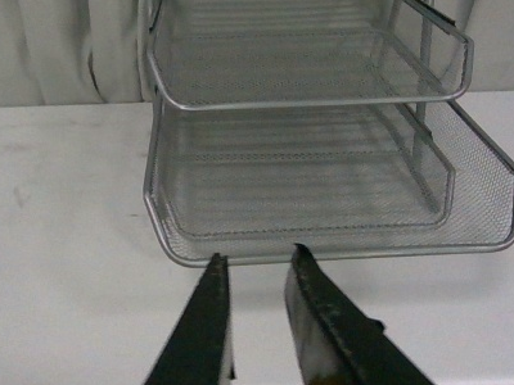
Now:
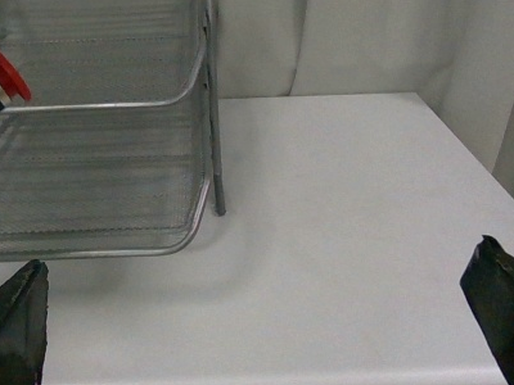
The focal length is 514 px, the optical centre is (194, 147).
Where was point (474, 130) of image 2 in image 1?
hidden
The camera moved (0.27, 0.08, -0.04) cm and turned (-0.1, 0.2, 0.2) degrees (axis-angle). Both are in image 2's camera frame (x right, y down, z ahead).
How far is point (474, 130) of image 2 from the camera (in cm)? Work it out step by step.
In image 1: hidden, so can't triangulate
Depth: about 70.9 cm
